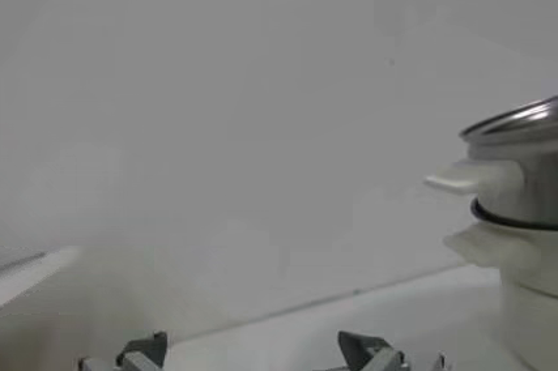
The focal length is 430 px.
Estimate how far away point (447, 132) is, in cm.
62.6
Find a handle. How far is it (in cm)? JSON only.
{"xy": [493, 177], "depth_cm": 31.3}
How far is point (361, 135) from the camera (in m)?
0.635
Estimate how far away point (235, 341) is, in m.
0.643
